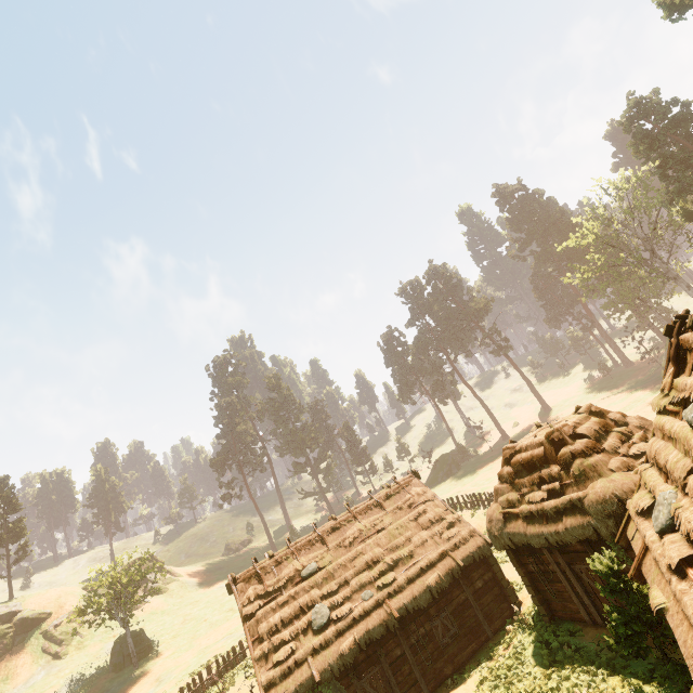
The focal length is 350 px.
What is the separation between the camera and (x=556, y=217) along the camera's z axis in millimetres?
61625

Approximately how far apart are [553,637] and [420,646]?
5.99 m

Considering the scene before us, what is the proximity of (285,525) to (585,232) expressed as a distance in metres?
78.2

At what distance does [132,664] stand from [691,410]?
4946 centimetres

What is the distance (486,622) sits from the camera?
1700 cm

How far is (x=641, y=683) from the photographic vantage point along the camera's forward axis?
9719 mm

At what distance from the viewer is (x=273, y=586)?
17781mm

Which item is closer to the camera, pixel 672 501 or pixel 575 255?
pixel 672 501

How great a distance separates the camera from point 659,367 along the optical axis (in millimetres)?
51031

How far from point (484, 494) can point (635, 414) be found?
766 inches

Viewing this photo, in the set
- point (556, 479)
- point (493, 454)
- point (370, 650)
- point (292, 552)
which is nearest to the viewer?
point (556, 479)

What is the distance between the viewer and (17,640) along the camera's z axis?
39.1m

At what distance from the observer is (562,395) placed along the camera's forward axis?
6681 cm

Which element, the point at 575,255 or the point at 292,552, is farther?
the point at 575,255

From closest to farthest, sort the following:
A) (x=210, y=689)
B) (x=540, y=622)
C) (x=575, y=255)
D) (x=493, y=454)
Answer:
(x=540, y=622) → (x=210, y=689) → (x=493, y=454) → (x=575, y=255)

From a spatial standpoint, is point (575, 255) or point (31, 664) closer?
point (31, 664)

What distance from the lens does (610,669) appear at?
10.7 meters

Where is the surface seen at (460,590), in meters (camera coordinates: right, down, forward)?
(5.72, 12.23, 17.36)

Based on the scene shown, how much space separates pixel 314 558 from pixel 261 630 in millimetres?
3952

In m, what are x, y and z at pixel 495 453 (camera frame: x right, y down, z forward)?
(23.61, 16.91, 54.94)

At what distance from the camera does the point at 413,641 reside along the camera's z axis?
15.9m

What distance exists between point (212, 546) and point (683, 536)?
89163 mm

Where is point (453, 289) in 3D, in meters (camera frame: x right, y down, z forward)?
(21.34, -11.37, 69.31)
